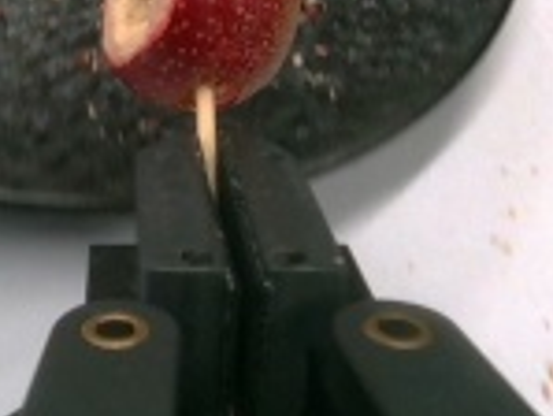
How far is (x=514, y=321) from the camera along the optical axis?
0.559 feet

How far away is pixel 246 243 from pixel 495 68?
5.36 inches

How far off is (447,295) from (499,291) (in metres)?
0.011

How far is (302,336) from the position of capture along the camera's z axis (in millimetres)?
78

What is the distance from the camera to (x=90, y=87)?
161 millimetres

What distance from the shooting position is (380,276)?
6.64 inches

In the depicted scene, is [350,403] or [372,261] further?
[372,261]

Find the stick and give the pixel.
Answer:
[202,120]

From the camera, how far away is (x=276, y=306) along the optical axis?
0.253 ft

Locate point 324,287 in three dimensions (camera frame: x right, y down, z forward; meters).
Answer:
(0.004, 0.007, 0.078)

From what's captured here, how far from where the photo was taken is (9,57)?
6.35 inches

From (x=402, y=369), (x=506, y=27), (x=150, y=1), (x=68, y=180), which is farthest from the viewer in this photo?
(x=506, y=27)

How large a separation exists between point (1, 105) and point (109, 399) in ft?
0.344

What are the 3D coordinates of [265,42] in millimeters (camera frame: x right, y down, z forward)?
(-1, -18, 90)

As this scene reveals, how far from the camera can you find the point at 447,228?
178mm

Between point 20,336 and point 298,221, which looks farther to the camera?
point 20,336

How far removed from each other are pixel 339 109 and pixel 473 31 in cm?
3.7

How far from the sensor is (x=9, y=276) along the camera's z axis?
151 millimetres
